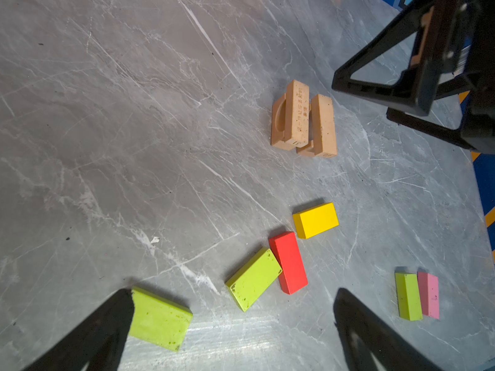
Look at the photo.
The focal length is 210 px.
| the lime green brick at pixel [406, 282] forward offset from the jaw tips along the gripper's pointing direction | 6.0 inches |
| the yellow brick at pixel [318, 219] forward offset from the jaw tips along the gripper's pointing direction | 6.2 inches |
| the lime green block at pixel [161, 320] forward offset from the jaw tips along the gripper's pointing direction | 2.1 inches |
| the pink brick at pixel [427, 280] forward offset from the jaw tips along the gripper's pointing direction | 6.6 inches |
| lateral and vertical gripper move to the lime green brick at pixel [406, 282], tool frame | right: 10.5 inches; down: 7.2 inches |
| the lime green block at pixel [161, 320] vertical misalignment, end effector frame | down: 3.8 inches |
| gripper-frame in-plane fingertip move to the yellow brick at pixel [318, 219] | right: 4.4 inches; down: 2.9 inches |
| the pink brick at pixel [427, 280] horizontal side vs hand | right |
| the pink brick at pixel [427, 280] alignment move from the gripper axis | right: 12.4 inches; down: 7.6 inches |
